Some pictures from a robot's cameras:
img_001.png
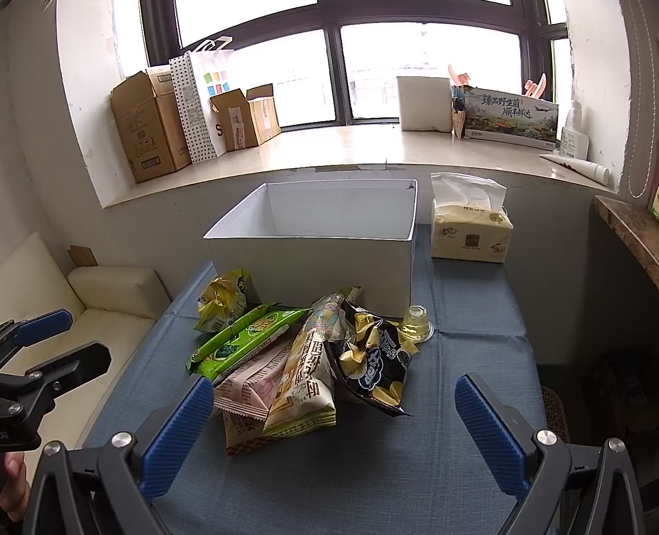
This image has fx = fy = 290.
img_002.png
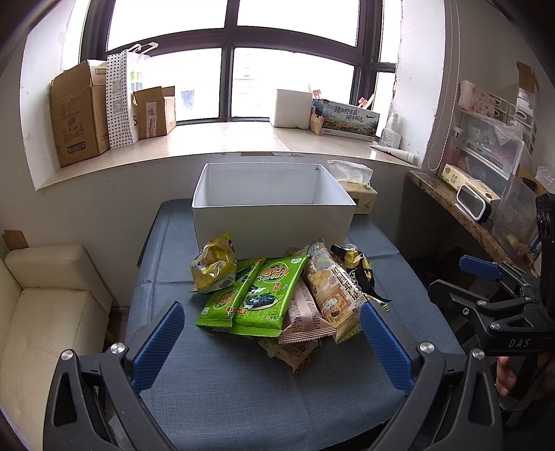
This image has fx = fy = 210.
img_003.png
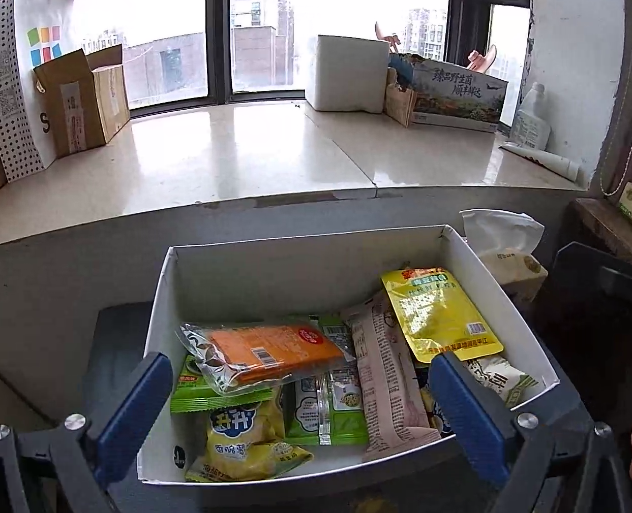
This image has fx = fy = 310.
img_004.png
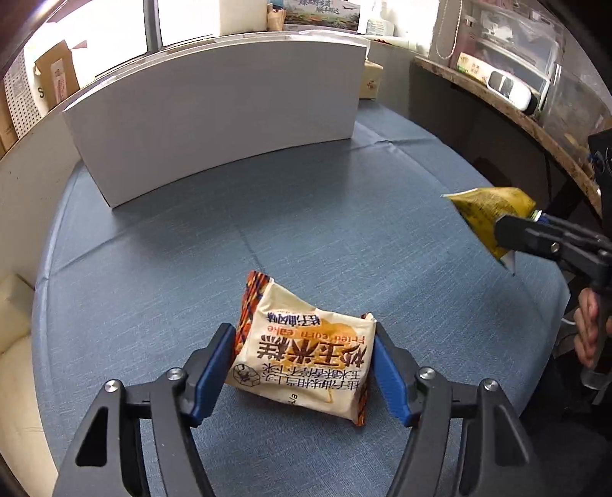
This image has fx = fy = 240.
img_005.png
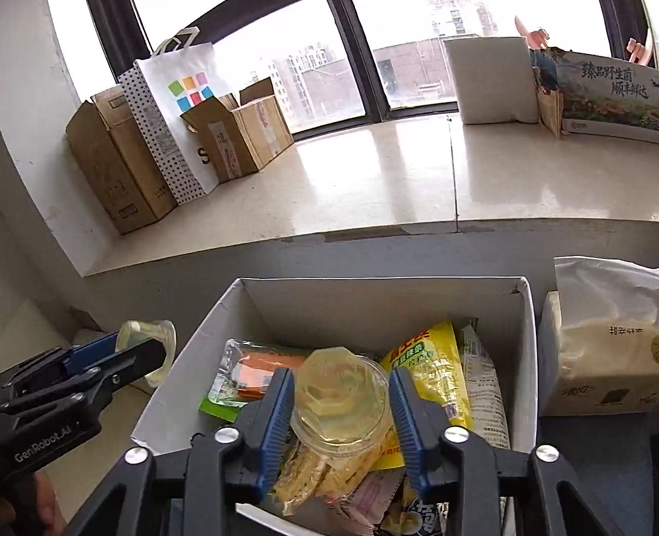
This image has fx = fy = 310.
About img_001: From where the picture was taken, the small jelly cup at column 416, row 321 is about 34.1 cm away.
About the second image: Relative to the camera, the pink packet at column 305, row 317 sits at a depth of 24.1 cm.
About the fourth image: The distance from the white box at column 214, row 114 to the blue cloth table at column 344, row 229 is 15.1 cm.
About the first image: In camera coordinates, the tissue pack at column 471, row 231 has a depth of 42.5 cm.
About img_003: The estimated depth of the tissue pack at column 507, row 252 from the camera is 34.6 cm.
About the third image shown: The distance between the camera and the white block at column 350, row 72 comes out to 59.6 cm.
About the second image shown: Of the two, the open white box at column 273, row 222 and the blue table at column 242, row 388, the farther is the open white box.
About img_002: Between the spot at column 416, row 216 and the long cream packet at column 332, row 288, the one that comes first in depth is the long cream packet at column 332, row 288.
